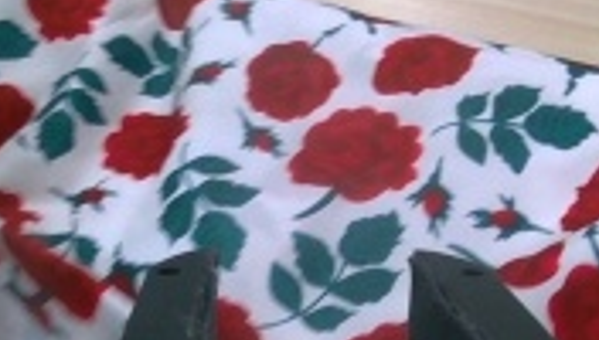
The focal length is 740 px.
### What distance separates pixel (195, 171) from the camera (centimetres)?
23.1 centimetres.

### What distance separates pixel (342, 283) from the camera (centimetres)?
19.6 centimetres.

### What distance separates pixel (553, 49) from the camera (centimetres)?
25.5 centimetres.

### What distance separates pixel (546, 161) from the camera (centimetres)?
21.3 centimetres.

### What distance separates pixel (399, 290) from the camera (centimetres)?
19.2 centimetres.

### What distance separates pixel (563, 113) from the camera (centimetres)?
22.2 centimetres.

